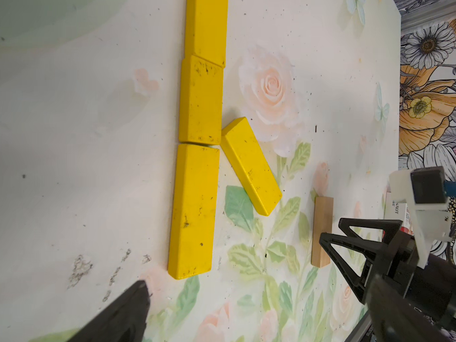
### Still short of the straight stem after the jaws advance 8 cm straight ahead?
Yes.

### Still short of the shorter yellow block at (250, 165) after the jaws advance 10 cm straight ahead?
Yes.

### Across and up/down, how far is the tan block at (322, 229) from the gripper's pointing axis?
8.3 cm to the right; 11.9 cm down.

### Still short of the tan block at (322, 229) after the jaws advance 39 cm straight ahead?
No.

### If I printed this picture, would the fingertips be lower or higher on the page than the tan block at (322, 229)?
Lower.

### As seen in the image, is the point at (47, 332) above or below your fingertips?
Below.

